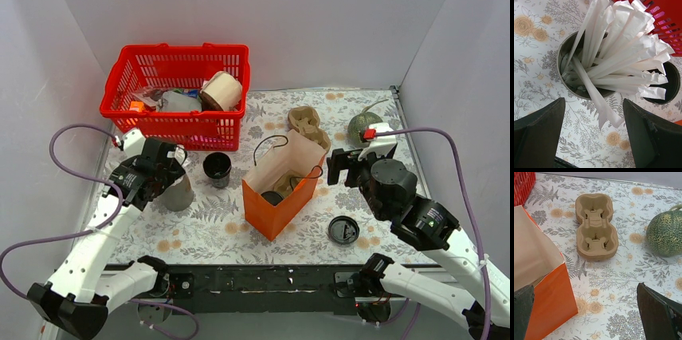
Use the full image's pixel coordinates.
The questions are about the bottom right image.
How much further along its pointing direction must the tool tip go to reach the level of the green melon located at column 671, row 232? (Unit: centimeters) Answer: 25.0 centimeters.
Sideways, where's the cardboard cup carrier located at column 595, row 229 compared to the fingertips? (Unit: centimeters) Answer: Right 2.4 centimeters.
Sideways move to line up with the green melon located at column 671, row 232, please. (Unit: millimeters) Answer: Right 197 millimeters.
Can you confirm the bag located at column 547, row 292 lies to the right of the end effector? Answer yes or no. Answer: No.
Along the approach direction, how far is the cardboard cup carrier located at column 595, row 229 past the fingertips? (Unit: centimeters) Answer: 31.0 centimeters.
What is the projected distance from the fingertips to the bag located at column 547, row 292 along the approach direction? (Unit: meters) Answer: 0.040 meters.
